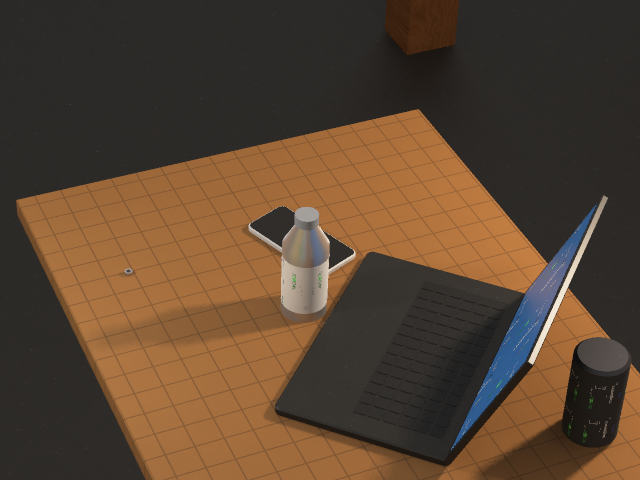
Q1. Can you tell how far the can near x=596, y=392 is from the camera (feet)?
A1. Looks like 6.4 ft.

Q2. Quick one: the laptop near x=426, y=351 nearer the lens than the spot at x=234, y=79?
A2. yes

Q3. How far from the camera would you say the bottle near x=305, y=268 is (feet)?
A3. Approximately 7.0 ft.

